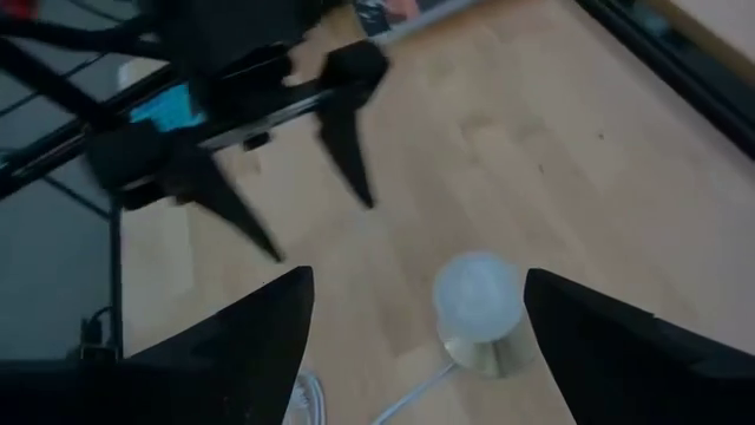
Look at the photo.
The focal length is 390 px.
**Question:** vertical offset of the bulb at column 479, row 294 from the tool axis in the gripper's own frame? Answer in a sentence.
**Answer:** The up/down move of the end effector in its own frame that lines it up with the bulb at column 479, row 294 is 8.2 cm down.

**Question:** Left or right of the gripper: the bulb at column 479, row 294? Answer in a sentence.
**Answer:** To line up with the bulb at column 479, row 294, the gripper must shift right.

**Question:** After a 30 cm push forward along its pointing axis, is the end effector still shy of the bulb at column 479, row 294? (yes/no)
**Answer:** No.

